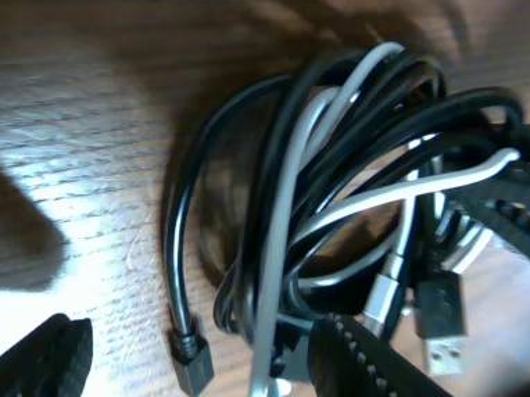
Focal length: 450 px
lateral correction for the plug @ [441, 332] - 8.0 centimeters right
the plug @ [441, 332] forward separation from the fingertips along the gripper's pointing direction - 4.0 centimeters
